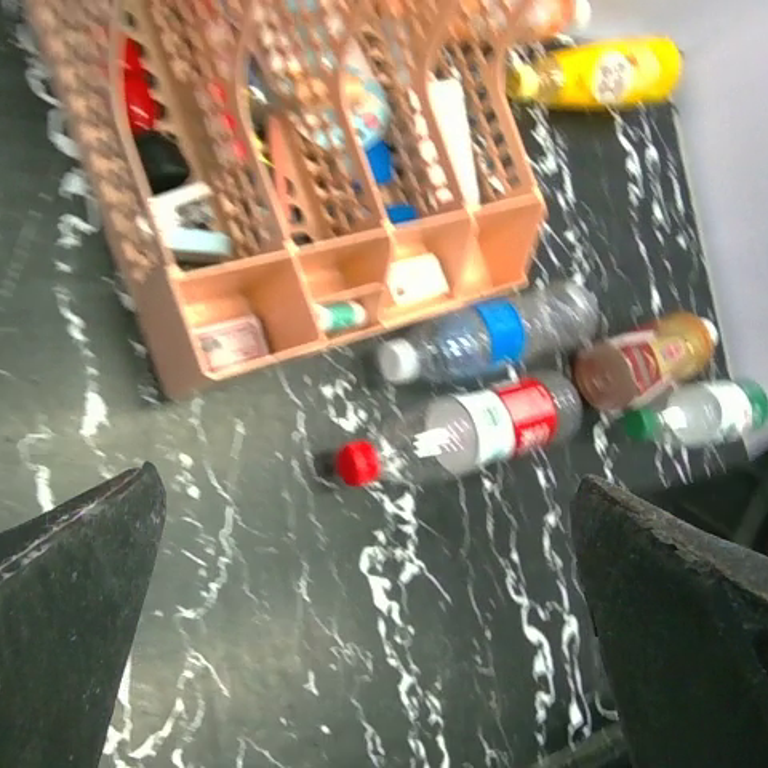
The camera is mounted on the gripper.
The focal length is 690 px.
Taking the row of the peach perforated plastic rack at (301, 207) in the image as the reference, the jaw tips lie below it.
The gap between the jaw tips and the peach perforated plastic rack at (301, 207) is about 43.2 cm.
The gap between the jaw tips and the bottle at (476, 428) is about 39.2 cm.
